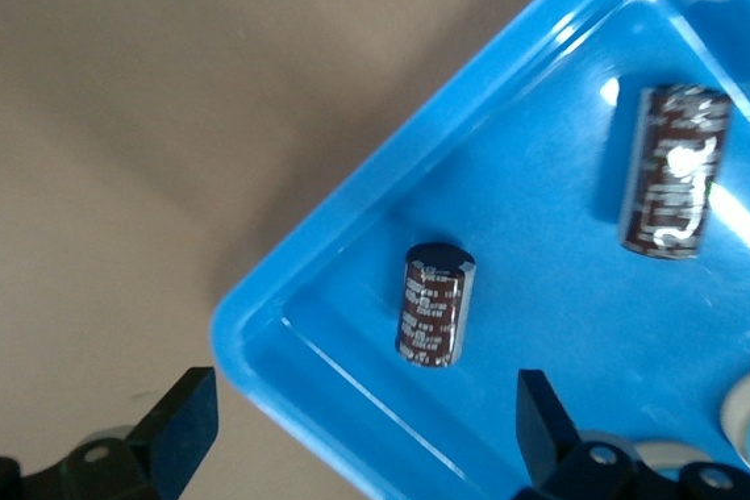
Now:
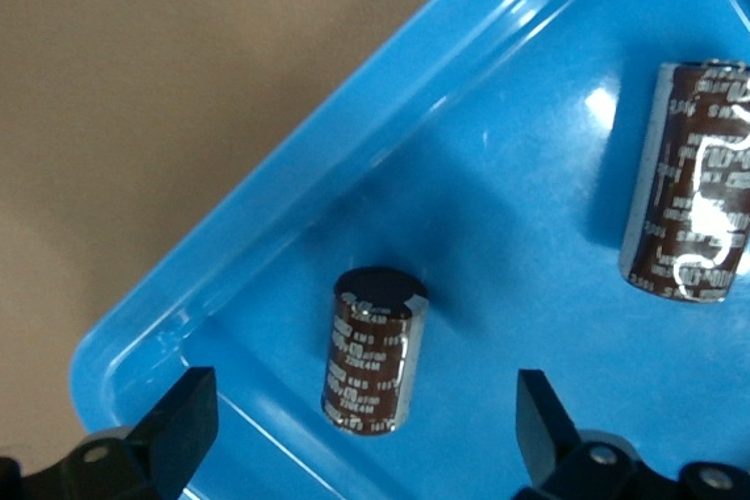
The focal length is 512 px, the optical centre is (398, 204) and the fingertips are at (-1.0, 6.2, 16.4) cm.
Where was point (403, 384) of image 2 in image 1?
[458, 329]
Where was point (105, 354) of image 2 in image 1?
[234, 317]
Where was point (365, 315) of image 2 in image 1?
[431, 275]
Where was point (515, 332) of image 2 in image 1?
[541, 289]
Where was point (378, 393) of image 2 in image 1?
[441, 334]
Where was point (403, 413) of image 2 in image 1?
[458, 351]
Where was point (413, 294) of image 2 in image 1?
[464, 261]
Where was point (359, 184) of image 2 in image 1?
[422, 183]
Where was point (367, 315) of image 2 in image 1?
[433, 275]
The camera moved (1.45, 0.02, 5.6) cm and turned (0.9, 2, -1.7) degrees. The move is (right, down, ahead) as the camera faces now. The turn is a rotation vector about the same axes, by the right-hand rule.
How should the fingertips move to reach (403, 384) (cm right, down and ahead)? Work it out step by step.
Same point in image 1: (458, 329)
Lens distortion: small
Without the rotation = (458, 329) rotated by (-0.9, -2, 1.7) degrees = (436, 339)
Parallax in y = 339 - 384 = -45 px
Pixels from centre = 339 - 204 = 135 px
Depth = (focal length * move down - pixels from centre * move ahead) / parallax = (512 * 0.02 - 135 * 5.6) / (-45) = (10.24 - 756) / (-45) = -745.76 / (-45) = 16.6 cm
Right of the camera = (x - centre x) * depth / focal length = (403 - 398) * 16.6 / 512 = 0.2 cm
Down from the camera = (y - centre y) * depth / focal length = (384 - 204) * 16.6 / 512 = 5.8 cm
From the fingertips = (right, down, depth) - fingertips = (0.2, 5.8, 16.6) - (-1.0, 6.2, 16.4) = (1.2, -0.4, 0.2) cm
Is that point where the fingertips would close? yes
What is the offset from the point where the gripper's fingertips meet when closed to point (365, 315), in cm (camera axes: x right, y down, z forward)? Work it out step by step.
Same point in image 1: (431, 275)
Lens distortion: small
Without the rotation = (431, 275) rotated by (-0.9, -2, 1.7) degrees = (411, 284)
Parallax in x = 411 - 365 = 46 px
Pixels from centre = 411 - 398 = 13 px
Depth = (focal length * move right - pixels from centre * move ahead) / parallax = (512 * 1.45 - 13 * 5.6) / 46 = (742.4 - 72.8) / 46 = 669.6 / 46 = 14.6 cm
Right of the camera = (x - centre x) * depth / focal length = (365 - 398) * 14.6 / 512 = -0.9 cm
Down from the camera = (y - centre y) * depth / focal length = (315 - 204) * 14.6 / 512 = 3.2 cm
From the fingertips = (right, down, depth) - fingertips = (-0.9, 3.2, 14.6) - (-1.0, 6.2, 16.4) = (0.1, -3.0, -1.8) cm
Is that point where the fingertips would close? no
